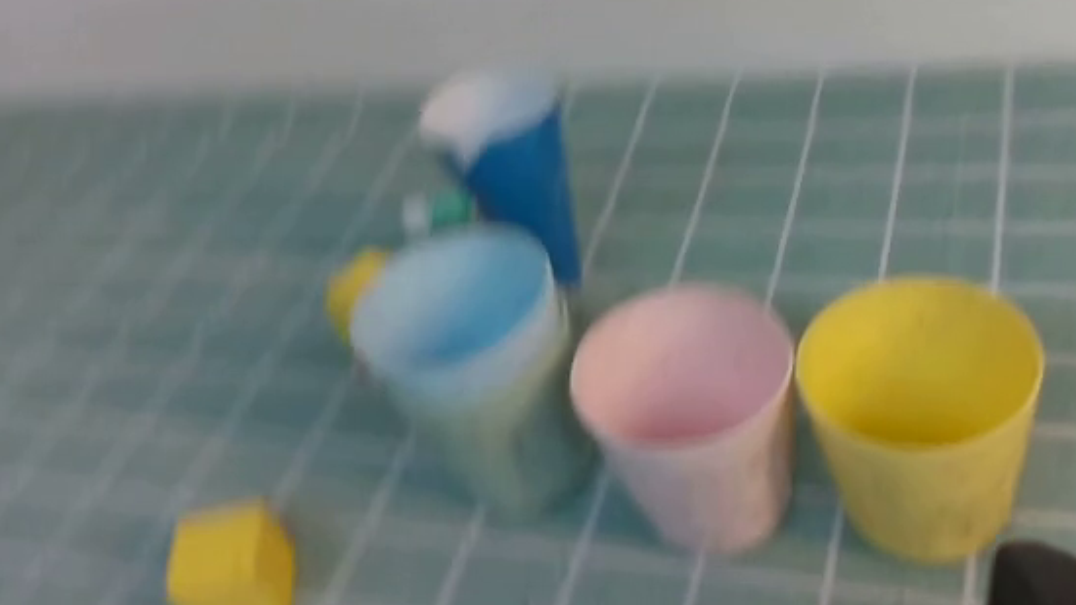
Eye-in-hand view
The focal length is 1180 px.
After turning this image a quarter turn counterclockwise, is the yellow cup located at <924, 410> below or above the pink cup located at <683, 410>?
Above
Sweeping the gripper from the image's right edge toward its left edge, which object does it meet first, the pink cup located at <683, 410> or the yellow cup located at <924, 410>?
The yellow cup
